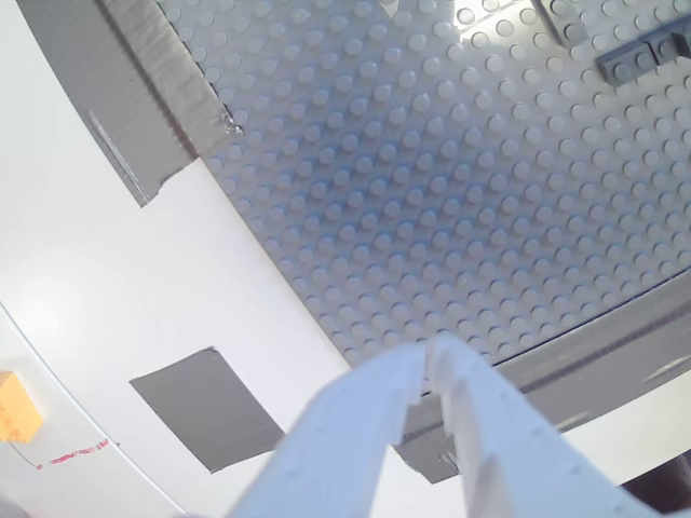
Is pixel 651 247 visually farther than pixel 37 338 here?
No

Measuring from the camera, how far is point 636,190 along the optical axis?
17.0cm

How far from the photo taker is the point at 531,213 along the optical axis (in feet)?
0.58

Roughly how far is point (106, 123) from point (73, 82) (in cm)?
2.0

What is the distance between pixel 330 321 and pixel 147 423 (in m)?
0.11

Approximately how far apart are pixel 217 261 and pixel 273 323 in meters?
0.03

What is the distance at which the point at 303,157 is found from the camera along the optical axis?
17.5 cm

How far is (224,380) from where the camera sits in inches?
8.51

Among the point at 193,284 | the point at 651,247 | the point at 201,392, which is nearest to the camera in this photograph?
the point at 651,247

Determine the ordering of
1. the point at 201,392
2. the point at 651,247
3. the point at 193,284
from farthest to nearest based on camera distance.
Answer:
the point at 201,392
the point at 193,284
the point at 651,247

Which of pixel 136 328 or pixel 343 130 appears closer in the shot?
pixel 343 130

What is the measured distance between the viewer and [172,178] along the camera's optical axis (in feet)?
0.60

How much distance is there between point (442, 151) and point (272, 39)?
59 millimetres

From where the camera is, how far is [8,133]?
177mm

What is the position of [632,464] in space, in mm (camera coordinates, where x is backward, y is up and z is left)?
(-223, -103, -114)

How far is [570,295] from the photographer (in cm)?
18.9

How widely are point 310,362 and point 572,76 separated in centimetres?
13.3

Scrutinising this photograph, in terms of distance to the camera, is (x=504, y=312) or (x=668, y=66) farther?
(x=504, y=312)

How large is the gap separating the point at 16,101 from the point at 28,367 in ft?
0.43

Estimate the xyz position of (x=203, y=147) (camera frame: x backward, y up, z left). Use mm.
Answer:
(-174, 28, 54)

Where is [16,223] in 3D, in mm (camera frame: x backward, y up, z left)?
(-194, 5, 146)

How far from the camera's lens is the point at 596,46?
0.15 m

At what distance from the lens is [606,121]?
16.2 cm
